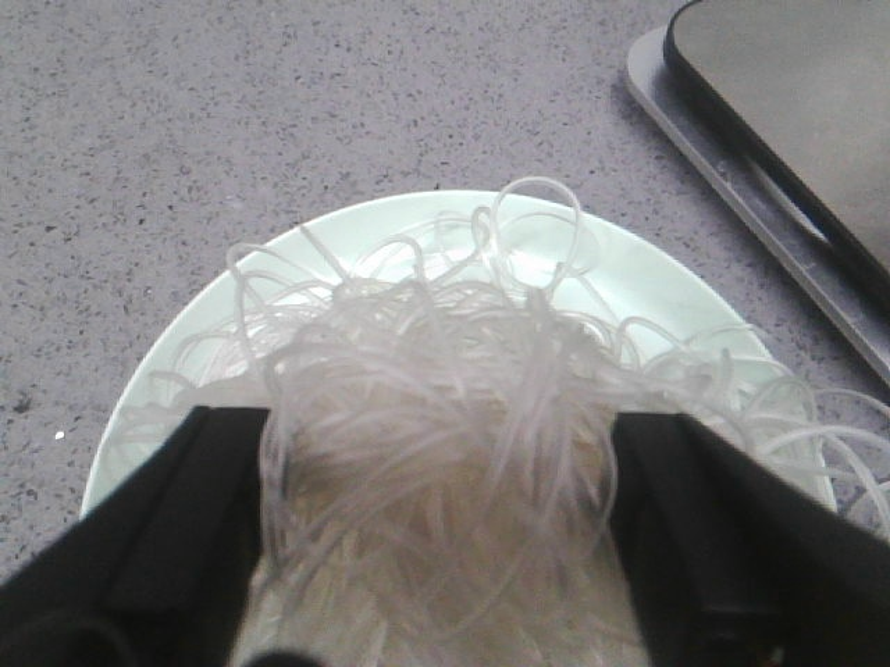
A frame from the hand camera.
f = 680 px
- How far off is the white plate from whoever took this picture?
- around 199mm
